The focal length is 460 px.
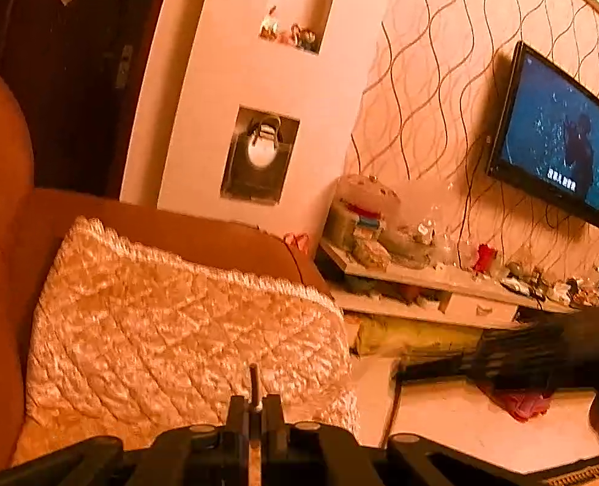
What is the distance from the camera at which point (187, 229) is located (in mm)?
884

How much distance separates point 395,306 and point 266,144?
2.635ft

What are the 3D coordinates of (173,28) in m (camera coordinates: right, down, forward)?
(-0.438, -0.798, 1.484)

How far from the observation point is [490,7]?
1834mm

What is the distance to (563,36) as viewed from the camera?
198.9cm

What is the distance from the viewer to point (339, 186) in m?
1.788

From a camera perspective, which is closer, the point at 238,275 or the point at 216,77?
the point at 238,275

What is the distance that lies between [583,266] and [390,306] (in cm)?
165.8

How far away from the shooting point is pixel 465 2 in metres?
1.795

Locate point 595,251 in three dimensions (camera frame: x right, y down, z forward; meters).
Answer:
(1.928, -0.003, 2.500)

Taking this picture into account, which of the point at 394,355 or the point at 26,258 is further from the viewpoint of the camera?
the point at 394,355

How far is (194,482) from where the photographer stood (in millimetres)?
82

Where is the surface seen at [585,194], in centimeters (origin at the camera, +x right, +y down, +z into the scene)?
(160.3, -31.2, 216.5)

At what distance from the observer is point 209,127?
1.584 metres

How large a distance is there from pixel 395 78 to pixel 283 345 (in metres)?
1.473

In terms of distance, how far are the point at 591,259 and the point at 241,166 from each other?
2309mm

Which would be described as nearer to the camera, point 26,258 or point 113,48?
point 26,258

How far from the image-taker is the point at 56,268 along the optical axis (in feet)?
1.940

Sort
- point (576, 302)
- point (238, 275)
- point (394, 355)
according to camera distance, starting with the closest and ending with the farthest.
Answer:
point (238, 275) → point (394, 355) → point (576, 302)

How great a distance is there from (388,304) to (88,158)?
54.15 inches

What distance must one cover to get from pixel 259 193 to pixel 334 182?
30.6 cm

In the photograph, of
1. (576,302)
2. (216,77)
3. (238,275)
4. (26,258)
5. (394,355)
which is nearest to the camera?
(26,258)

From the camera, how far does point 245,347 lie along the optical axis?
67.3 cm
